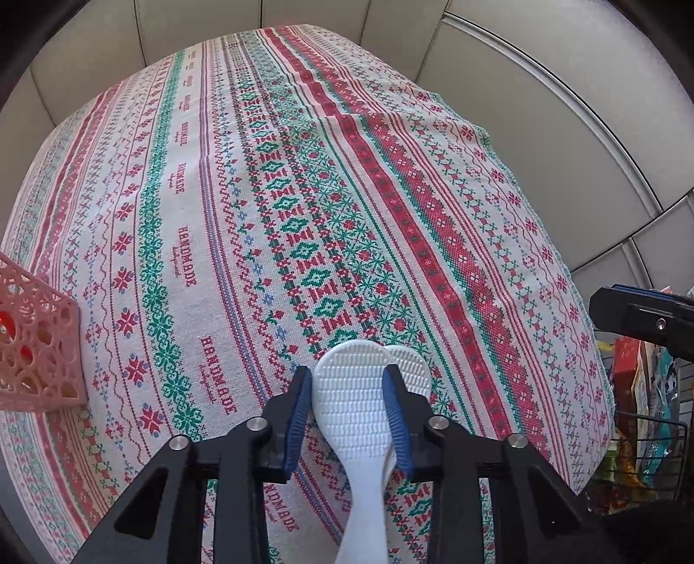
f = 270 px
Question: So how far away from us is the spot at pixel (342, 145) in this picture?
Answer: 17.9 centimeters

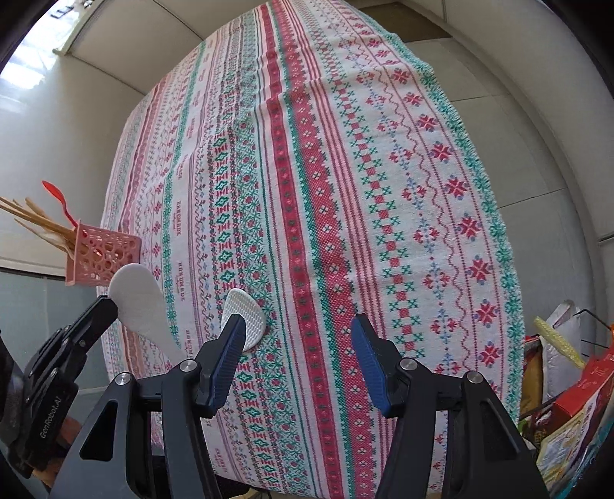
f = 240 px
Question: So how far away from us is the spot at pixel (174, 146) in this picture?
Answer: 28.1 centimeters

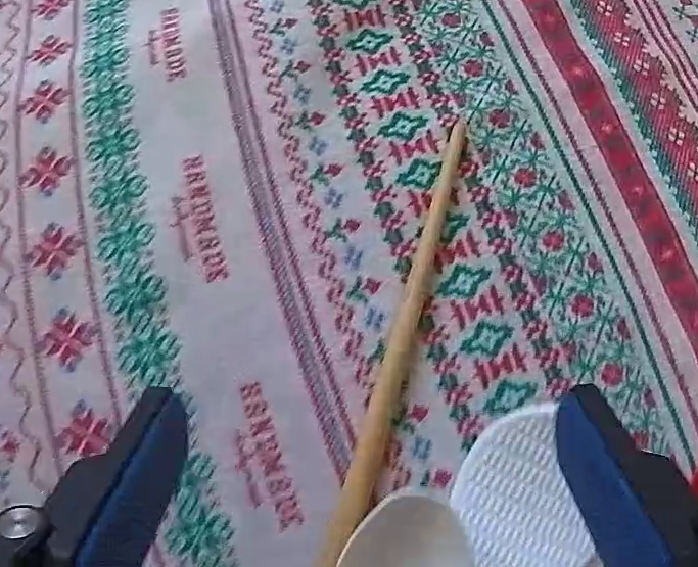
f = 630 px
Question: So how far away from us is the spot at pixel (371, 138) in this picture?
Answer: 19.5 centimeters

